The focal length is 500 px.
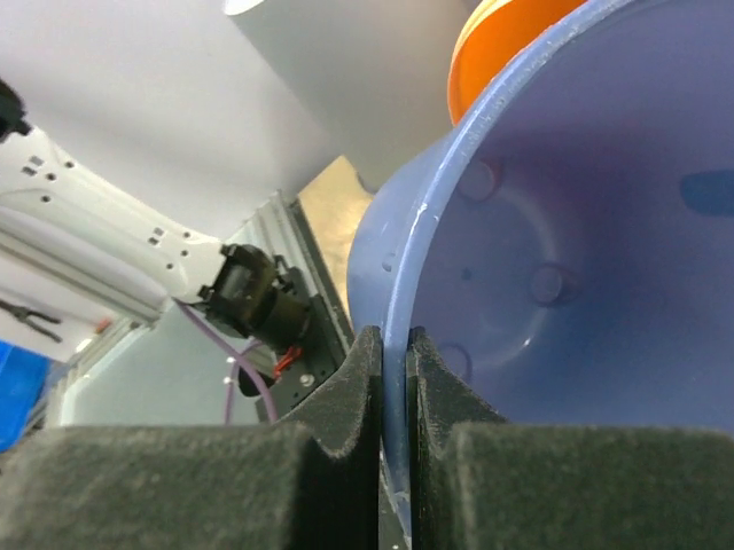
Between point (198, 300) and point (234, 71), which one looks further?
point (234, 71)

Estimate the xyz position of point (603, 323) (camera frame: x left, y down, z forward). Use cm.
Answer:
(-10.5, 2.2, 21.1)

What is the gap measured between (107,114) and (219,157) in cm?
15.3

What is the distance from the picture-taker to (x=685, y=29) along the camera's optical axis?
144mm

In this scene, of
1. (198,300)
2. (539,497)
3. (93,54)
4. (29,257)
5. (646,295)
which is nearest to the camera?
(539,497)

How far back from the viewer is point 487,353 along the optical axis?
20.7cm

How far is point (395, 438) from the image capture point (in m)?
0.115

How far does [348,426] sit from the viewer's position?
0.075 metres

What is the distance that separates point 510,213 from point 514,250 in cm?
1.6

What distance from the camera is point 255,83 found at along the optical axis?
2.332ft

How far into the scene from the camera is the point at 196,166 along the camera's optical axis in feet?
2.490

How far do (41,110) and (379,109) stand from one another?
0.444 m

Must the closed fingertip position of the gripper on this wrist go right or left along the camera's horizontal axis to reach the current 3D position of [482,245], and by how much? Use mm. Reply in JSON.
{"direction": "right", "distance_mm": 41}

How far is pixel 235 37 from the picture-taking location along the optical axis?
669 mm

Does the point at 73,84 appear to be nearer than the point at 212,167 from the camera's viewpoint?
Yes

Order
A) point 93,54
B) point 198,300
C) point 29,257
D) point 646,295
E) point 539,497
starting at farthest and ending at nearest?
point 29,257, point 93,54, point 198,300, point 646,295, point 539,497

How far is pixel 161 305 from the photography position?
87.6 cm

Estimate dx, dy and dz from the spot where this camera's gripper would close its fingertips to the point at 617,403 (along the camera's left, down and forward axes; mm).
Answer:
(-96, 36, 49)

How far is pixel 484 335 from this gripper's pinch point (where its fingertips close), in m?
0.073

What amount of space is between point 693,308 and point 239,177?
0.700m

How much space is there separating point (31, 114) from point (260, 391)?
0.463m

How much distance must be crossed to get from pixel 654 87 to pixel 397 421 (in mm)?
148

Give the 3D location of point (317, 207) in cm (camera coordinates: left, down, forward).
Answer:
(7.3, -10.0, 75.0)

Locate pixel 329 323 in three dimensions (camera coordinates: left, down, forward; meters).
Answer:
(0.043, 0.057, 0.585)

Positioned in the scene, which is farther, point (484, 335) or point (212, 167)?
point (212, 167)

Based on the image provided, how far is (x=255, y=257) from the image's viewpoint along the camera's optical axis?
52.7 cm

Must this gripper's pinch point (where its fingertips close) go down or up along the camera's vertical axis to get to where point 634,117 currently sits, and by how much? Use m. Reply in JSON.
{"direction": "up", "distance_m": 0.078}
